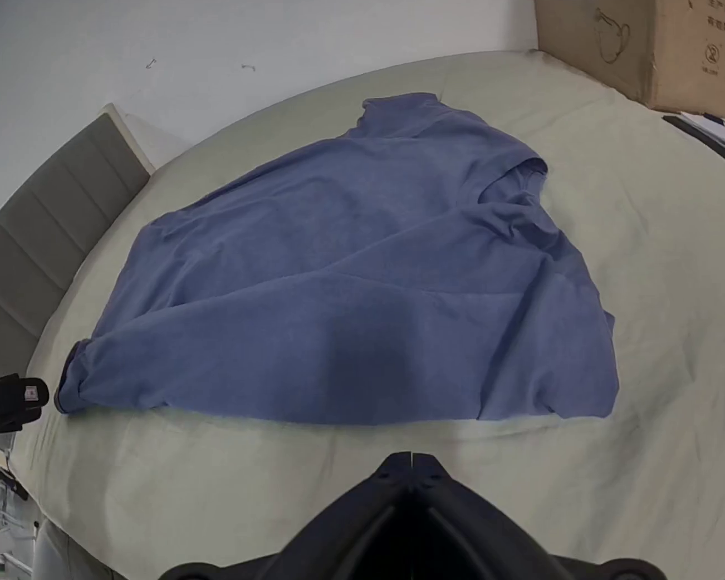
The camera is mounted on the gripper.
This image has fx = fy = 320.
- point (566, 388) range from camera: 14.1 cm.
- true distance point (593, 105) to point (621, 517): 54.7 cm.
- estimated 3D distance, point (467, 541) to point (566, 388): 12.4 cm.
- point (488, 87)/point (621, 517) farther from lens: Point (488, 87).
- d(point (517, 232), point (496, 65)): 65.7 cm.
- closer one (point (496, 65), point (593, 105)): Point (593, 105).
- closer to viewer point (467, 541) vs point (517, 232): Point (467, 541).
